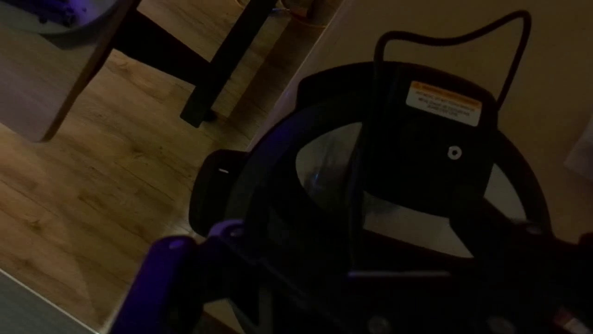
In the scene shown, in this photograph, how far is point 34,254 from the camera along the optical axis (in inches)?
53.93

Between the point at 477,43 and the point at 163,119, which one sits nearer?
the point at 477,43

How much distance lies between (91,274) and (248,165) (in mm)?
1419

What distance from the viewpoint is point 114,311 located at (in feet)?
4.477

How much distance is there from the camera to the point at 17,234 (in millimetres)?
1363

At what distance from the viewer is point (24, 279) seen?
1.384 m

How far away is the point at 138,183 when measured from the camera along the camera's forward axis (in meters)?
1.309

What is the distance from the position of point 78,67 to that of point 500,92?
0.592 m

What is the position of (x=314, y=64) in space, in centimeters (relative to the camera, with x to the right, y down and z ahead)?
(2.3, -15.1, 49.8)

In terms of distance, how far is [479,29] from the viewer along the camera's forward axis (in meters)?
0.463

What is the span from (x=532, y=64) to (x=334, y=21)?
0.288 m

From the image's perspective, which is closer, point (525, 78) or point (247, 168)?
point (247, 168)

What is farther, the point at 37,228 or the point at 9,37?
the point at 37,228

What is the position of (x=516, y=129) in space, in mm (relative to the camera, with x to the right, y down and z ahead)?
(313, -56, 490)

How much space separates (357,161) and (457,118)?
0.073 m

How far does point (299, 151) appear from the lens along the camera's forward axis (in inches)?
9.82

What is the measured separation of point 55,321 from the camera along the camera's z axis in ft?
4.588
